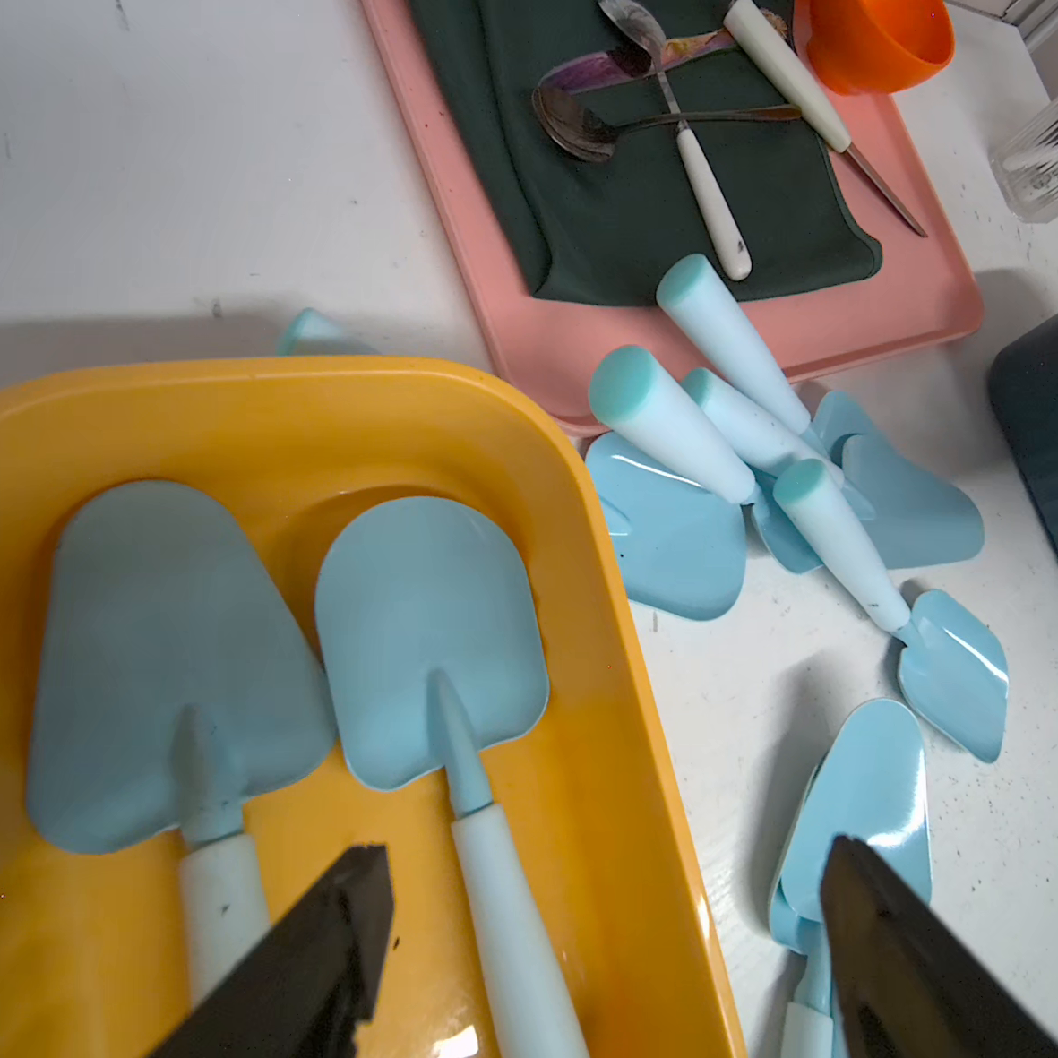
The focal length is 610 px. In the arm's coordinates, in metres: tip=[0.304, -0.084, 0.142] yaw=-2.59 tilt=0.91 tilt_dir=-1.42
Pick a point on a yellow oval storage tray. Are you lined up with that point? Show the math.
Yellow oval storage tray: at (1, 946)
Spot straight below the gripper: (449, 812)
Offset right in the picture: about -0.100 m
Offset up in the picture: about -0.022 m
Picture right, in the arm's axes = (cos(yaw), sin(yaw)) = (cos(-2.59), sin(-2.59)) = (-0.852, -0.524)
Picture up, in the arm's axes = (-sin(yaw), cos(yaw)) = (0.524, -0.852)
Move = offset right * picture right + offset up * picture up = -0.100 * (-0.852, -0.524) + (-0.022) * (0.524, -0.852) = (0.074, 0.071) m
Target = tip + move = (0.304, -0.084) + (0.074, 0.071) = (0.378, -0.013) m
Distance to move = sqrt(0.074^2 + 0.071^2) = 0.103 m
Lined up (within 0.02 m)? 0.103 >= 0.02, so no
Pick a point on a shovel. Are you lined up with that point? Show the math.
Shovel: at (180, 703)
Spot straight below the gripper: (449, 812)
Offset right in the picture: about -0.077 m
Offset up in the picture: about 0.029 m
Picture right, in the arm's axes = (cos(yaw), sin(yaw)) = (cos(-2.59), sin(-2.59)) = (-0.852, -0.524)
Picture up, in the arm's axes = (-sin(yaw), cos(yaw)) = (0.524, -0.852)
Move = offset right * picture right + offset up * picture up = -0.077 * (-0.852, -0.524) + 0.029 * (0.524, -0.852) = (0.081, 0.016) m
Target = tip + move = (0.304, -0.084) + (0.081, 0.016) = (0.385, -0.068) m
Distance to move = sqrt(0.081^2 + 0.016^2) = 0.083 m
Lined up (within 0.02 m)? 0.083 >= 0.02, so no
